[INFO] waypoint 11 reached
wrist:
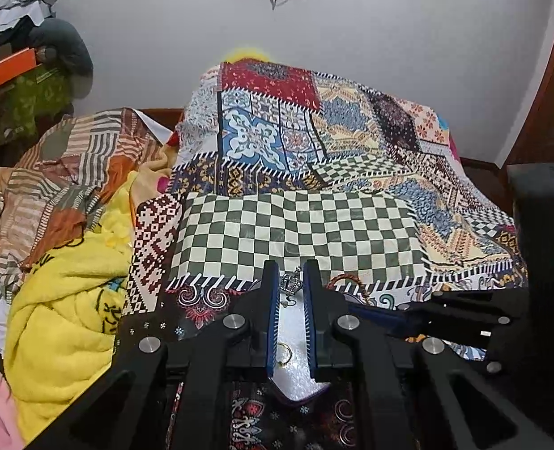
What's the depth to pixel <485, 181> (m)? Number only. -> 1.693
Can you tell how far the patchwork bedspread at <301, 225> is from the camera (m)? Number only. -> 0.288
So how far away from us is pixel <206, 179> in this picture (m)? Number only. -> 0.400
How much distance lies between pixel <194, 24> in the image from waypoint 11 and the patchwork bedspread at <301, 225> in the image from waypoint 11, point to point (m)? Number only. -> 1.245
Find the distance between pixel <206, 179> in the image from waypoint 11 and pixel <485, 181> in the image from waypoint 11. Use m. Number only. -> 2.186
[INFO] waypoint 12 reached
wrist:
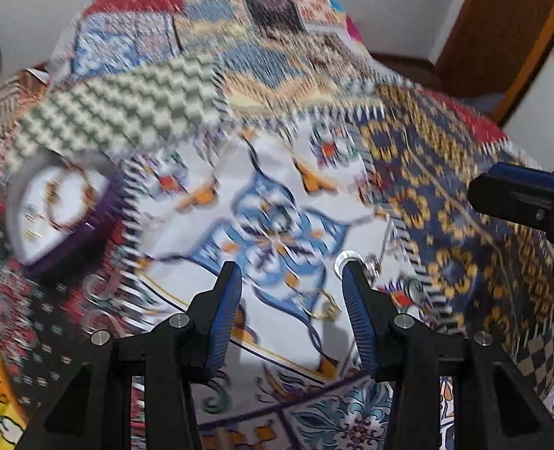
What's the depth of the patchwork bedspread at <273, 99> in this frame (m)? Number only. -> 0.240
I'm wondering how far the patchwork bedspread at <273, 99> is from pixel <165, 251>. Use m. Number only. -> 0.168
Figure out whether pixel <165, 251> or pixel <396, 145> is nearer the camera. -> pixel <165, 251>
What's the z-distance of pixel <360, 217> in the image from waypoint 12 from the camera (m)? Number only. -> 0.210
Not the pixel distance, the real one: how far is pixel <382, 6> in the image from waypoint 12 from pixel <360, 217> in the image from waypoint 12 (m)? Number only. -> 1.834
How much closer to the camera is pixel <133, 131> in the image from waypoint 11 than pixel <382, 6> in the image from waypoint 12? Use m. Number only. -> 0.532
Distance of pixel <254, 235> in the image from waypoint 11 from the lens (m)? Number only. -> 0.264
